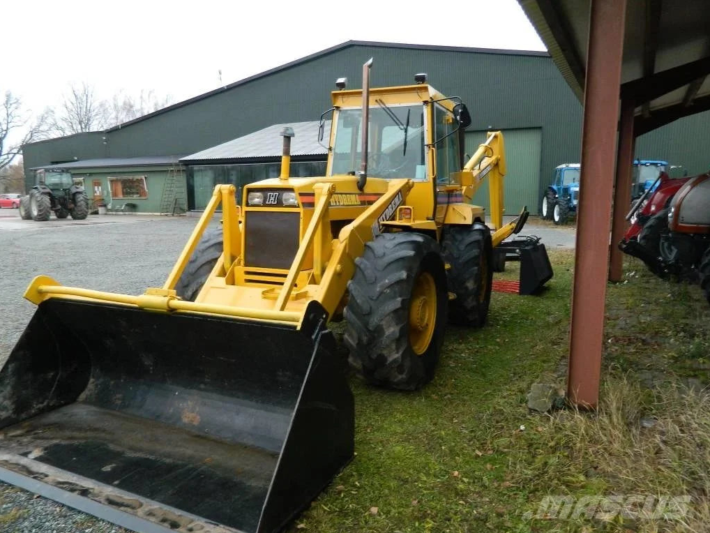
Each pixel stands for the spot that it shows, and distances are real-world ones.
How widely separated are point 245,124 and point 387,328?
26.1 meters

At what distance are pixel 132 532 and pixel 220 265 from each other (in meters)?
2.27

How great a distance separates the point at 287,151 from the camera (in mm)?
4709

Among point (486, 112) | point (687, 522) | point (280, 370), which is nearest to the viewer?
point (687, 522)

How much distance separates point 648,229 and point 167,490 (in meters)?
8.46

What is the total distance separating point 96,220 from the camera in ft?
79.0

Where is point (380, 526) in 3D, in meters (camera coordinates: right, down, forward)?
(0.13, 1.33, 2.75)

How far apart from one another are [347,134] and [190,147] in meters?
26.9

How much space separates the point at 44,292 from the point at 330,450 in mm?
2341

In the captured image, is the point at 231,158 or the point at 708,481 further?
the point at 231,158

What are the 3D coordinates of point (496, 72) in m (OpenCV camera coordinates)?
(5.79, -7.92, 21.89)

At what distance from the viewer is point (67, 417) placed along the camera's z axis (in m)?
3.66

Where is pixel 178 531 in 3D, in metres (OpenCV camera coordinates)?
(-0.84, 1.26, 2.55)

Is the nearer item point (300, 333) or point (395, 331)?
point (300, 333)

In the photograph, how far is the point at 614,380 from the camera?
409cm

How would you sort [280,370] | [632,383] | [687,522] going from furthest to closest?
[632,383]
[280,370]
[687,522]

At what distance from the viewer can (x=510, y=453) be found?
11.1 ft

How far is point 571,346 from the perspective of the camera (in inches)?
144

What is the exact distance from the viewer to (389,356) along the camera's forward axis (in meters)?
3.88

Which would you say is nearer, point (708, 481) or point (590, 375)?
point (708, 481)

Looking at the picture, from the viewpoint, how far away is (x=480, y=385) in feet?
14.8

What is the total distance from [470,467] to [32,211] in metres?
25.9

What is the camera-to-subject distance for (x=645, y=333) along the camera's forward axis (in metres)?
5.75
